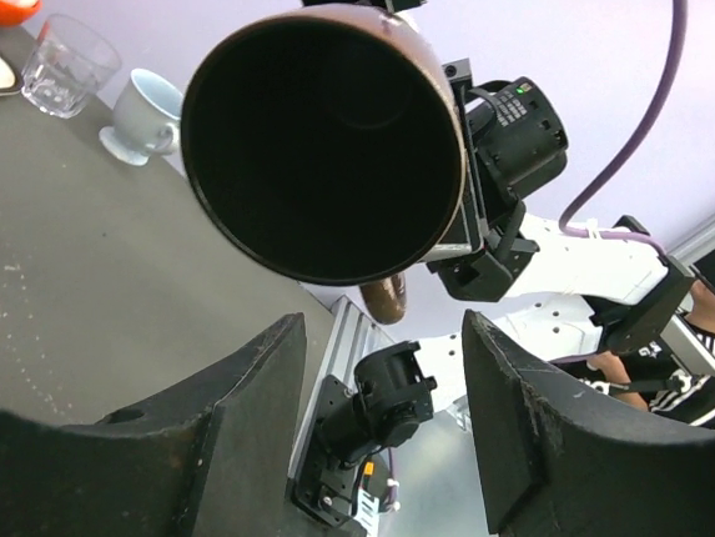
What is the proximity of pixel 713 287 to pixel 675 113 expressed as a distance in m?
0.361

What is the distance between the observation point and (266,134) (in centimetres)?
14.7

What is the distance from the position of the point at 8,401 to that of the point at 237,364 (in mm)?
342

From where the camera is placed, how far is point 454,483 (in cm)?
71.8

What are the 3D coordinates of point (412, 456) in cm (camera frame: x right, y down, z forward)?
(7.7, 26.3, 68.2)

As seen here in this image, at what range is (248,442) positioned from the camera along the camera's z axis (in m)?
0.092

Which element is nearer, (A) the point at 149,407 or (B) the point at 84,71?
(A) the point at 149,407

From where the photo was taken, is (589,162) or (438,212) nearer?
(438,212)

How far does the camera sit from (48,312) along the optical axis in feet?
1.379

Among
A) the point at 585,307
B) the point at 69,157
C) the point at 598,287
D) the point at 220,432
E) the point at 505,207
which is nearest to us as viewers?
the point at 220,432

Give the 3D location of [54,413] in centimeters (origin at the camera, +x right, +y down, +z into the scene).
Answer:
(-22.5, 10.8, 37.1)

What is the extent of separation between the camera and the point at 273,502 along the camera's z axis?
0.366 ft

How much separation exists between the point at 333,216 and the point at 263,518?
83 millimetres

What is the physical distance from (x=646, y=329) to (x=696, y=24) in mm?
431

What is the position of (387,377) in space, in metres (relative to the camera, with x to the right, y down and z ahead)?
(0.031, 0.111, 0.499)

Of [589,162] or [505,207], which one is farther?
[589,162]

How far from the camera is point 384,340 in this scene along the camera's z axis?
85.5cm

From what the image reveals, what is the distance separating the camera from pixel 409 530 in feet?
1.884

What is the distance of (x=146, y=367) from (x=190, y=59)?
46.0 cm

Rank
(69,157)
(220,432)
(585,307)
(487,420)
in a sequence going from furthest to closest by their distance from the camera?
(69,157), (585,307), (487,420), (220,432)

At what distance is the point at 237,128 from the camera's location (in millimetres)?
132

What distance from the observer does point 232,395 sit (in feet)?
0.282
